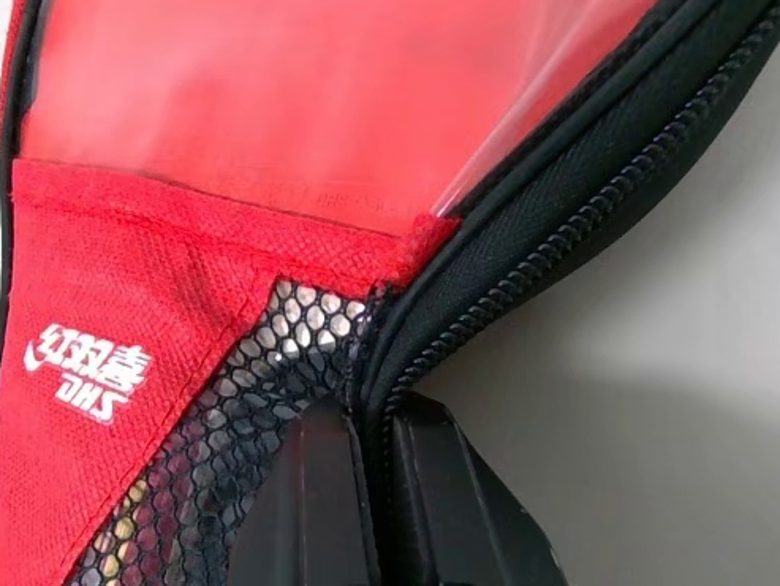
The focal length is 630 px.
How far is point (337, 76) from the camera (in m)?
0.110
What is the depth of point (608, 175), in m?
0.071
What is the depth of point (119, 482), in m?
0.112
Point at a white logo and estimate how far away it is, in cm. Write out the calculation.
Location: (102, 372)
Edge pixels: (64, 403), (97, 340)
Size in the image = √((97 - 64)² + (403 - 340)²) = 71 px
True size ≈ 1.5 cm
Distance from the camera = focal length × true size / size in the image = 630 × 1.5 / 71 = 13.3 cm
